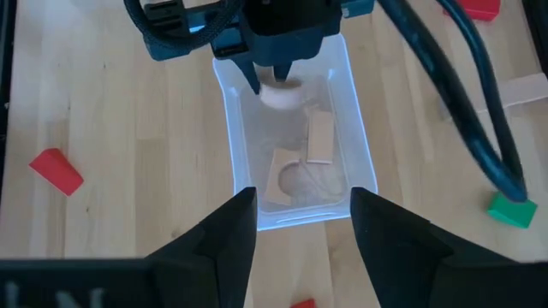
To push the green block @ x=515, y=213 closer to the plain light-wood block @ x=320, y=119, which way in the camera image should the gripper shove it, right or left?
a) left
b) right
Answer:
a) left
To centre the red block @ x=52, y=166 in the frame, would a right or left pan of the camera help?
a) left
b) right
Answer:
a) left
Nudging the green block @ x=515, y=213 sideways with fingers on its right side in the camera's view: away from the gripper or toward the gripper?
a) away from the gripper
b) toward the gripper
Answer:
b) toward the gripper
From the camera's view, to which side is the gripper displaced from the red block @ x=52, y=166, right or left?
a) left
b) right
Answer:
b) right
